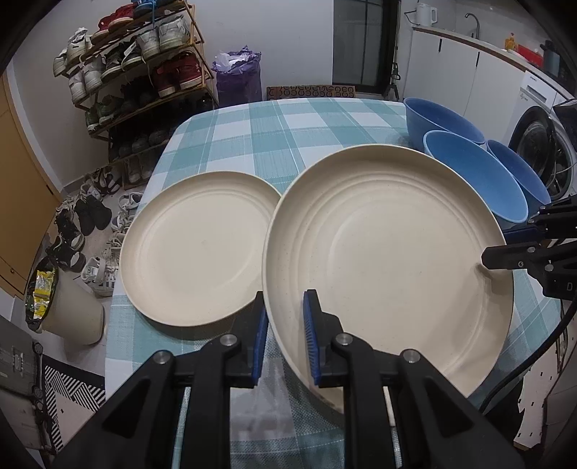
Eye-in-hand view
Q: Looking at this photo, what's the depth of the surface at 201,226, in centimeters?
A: around 24.3 centimeters
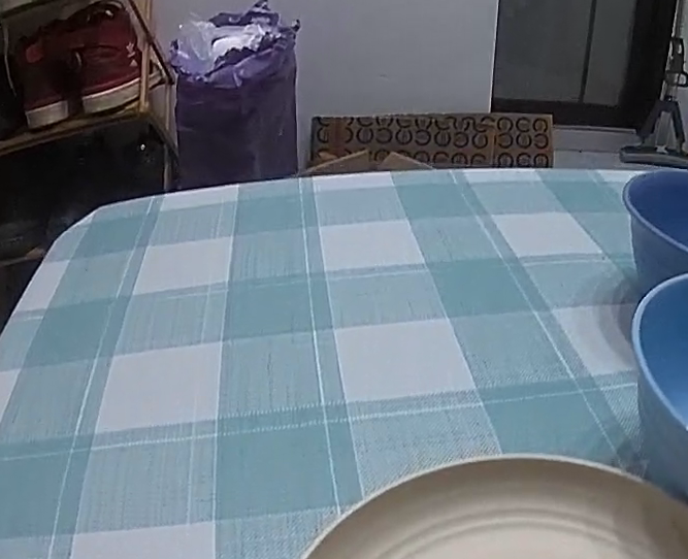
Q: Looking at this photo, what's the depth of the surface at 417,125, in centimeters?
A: around 121.9 centimeters
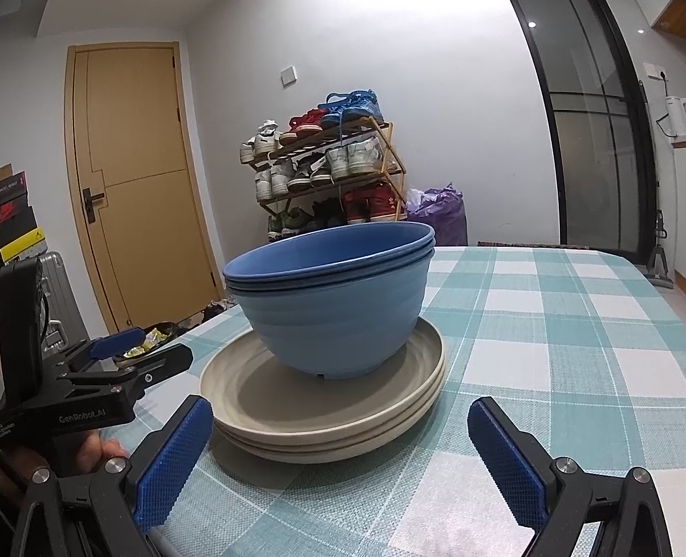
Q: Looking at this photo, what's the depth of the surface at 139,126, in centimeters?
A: around 160.6 centimeters
